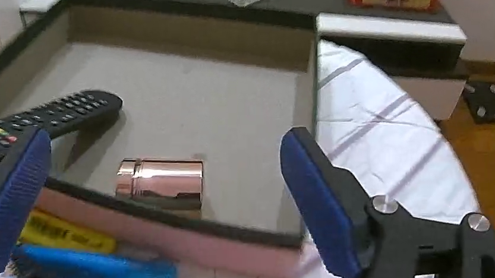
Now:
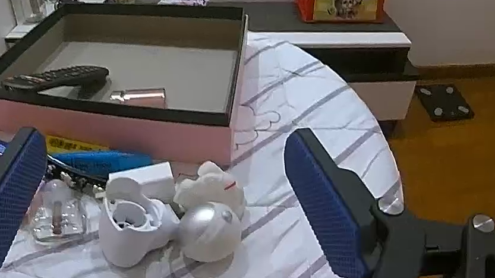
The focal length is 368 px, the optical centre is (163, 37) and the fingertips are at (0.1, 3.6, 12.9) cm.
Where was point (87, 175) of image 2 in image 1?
out of view
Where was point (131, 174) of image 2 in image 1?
out of view
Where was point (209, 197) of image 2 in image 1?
out of view
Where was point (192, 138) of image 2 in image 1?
[239, 256]
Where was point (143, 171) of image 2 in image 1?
out of view
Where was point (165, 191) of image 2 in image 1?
out of view
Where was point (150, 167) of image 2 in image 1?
out of view
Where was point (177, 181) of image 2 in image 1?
out of view
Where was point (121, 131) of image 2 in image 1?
[133, 230]
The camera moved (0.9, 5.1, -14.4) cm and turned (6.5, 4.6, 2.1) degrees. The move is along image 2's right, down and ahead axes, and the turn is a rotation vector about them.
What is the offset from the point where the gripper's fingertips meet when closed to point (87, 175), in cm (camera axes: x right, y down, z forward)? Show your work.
Same point in image 1: out of view, so can't triangulate
Depth by eye ≈ 29.4 cm
Right of the camera ≈ -6.5 cm
Down from the camera ≈ 11.8 cm
Offset = (right, down, depth) - fingertips = (-6.5, 11.8, 29.4) - (0.1, 3.6, 12.9) = (-6.6, 8.2, 16.5) cm
Between the fingers? no
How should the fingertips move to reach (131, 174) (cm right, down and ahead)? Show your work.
Same point in image 1: out of view, so can't triangulate
Depth by eye ≈ 26.8 cm
Right of the camera ≈ -2.4 cm
Down from the camera ≈ 10.5 cm
Offset = (right, down, depth) - fingertips = (-2.4, 10.5, 26.8) - (0.1, 3.6, 12.9) = (-2.5, 6.9, 13.9) cm
Between the fingers? no
